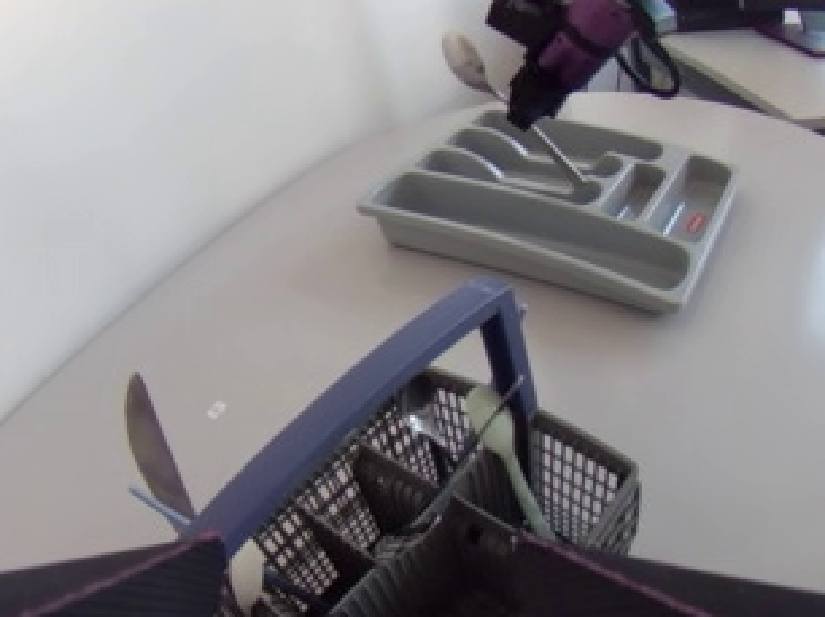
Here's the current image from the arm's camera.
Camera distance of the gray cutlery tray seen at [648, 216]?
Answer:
53.7 centimeters
